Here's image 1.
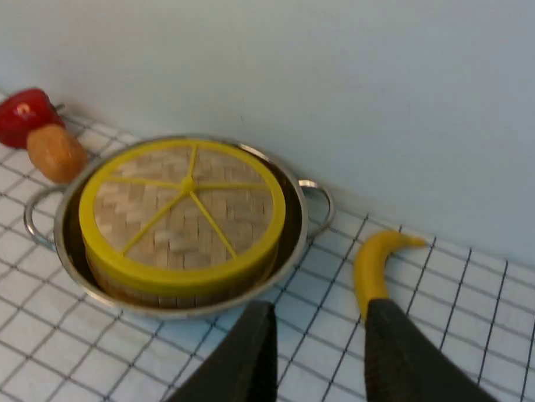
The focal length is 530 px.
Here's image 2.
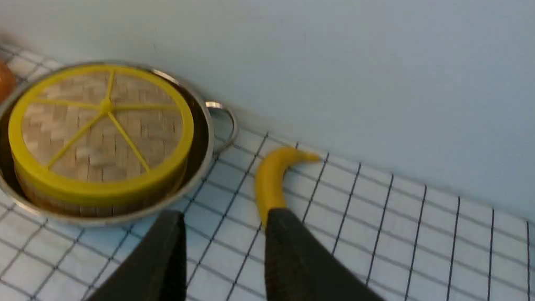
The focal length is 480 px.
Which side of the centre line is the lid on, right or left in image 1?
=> left
